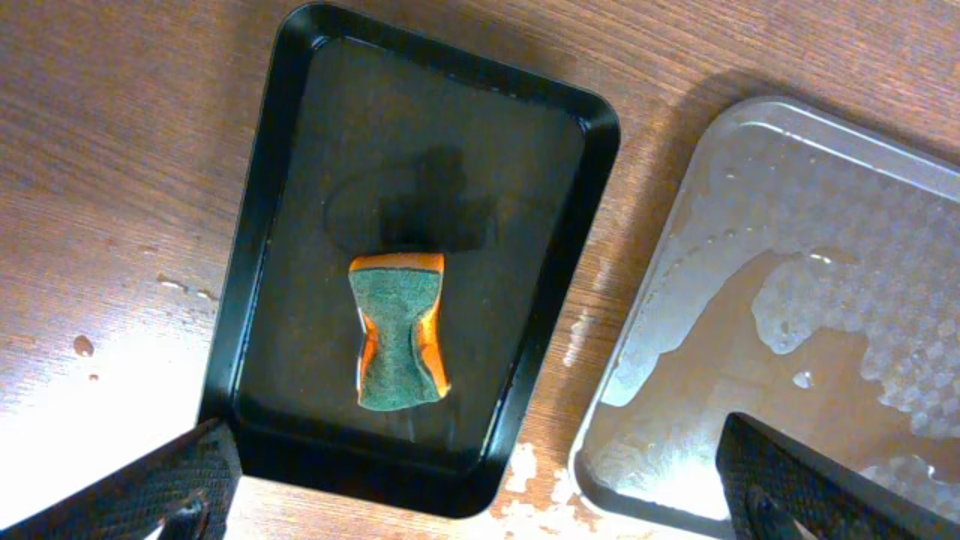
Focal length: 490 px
Query: Forward distance along the gripper's pointing direction, fingertips to the black tray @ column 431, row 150? Answer in a sentence.
Result: Only counting the approach direction, the black tray is forward of the fingertip plane by 23.0 centimetres.
Query: need to line up on the black tray, how much each way
Answer in a sentence.
Result: Depth aside, aligning with the black tray needs a move of 3.0 centimetres to the left and 0.7 centimetres up.
Query: For this frame, decide whether the end effector is aligned with the sponge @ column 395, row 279 to within 4 centimetres.
Result: No
Query: Tell me the distance from the viewpoint to the sponge. Answer in a sentence.
Result: The depth at the sponge is 28.0 centimetres.
